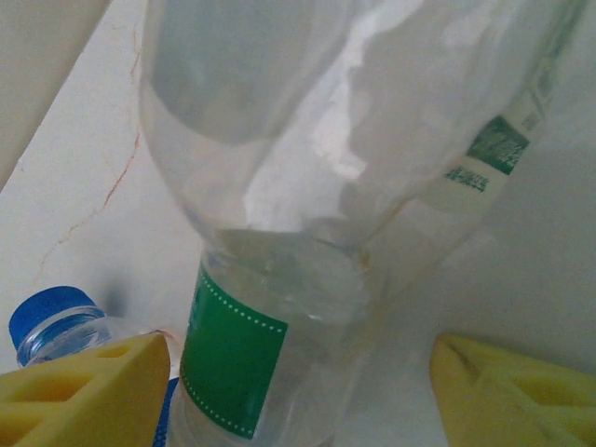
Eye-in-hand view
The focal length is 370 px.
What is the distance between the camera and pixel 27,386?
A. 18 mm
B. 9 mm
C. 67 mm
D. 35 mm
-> C.
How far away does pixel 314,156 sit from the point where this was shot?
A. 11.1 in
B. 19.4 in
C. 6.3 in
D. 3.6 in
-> D.
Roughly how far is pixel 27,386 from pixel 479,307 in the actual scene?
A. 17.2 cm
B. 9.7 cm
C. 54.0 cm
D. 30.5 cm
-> B.
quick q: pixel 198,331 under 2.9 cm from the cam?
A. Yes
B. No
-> B.
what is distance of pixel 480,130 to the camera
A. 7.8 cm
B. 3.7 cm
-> A.
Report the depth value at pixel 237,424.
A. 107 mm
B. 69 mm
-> B.
